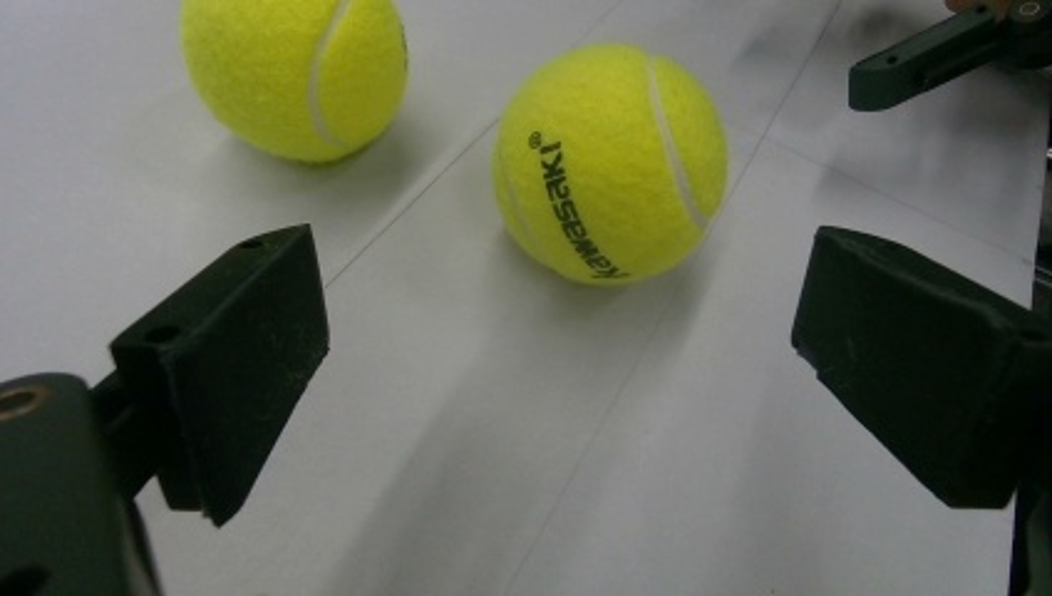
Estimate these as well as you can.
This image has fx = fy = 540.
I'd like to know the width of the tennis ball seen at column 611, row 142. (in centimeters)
6.2
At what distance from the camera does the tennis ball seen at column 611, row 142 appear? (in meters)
0.129
